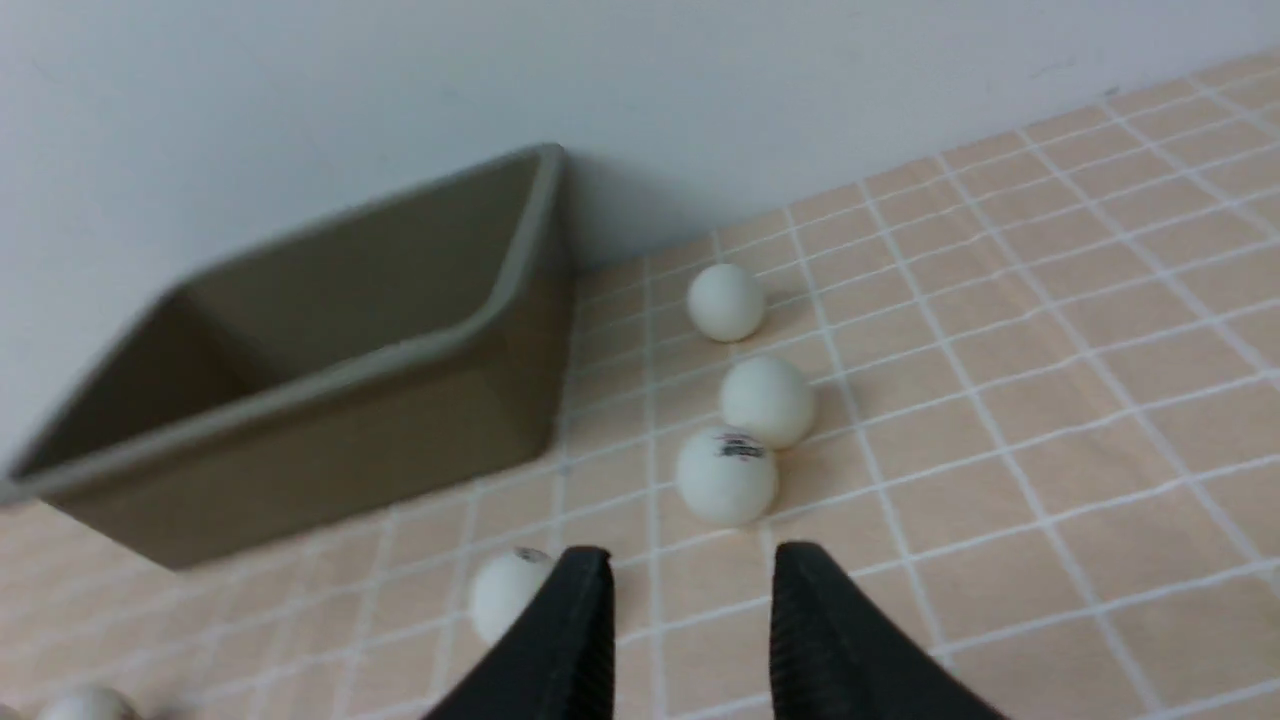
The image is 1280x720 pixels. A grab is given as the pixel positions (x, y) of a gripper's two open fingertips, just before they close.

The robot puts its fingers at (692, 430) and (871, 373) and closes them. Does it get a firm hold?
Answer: No

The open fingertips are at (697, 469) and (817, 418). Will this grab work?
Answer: No

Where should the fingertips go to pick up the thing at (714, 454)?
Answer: [[663, 503], [820, 495]]

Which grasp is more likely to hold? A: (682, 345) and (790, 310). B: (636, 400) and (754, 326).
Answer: A

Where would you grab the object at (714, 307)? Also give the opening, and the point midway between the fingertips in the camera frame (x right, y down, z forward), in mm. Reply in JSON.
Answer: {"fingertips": [[682, 343], [789, 306]], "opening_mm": 59, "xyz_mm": [40, -27, 474]}

